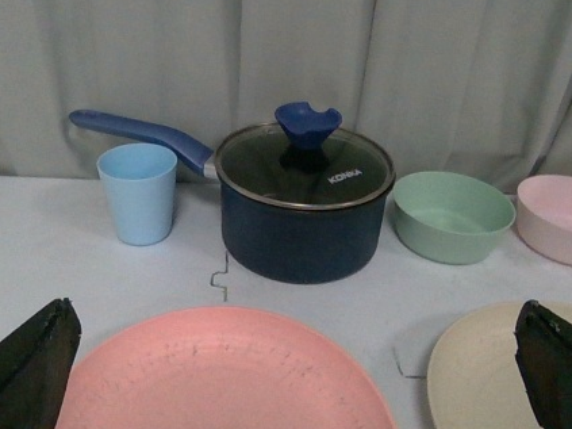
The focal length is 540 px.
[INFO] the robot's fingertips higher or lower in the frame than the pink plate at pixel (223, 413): Higher.
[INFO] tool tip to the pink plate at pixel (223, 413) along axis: 17.1 centimeters.
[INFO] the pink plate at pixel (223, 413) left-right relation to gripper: Left.
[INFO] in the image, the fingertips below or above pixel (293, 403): Above.
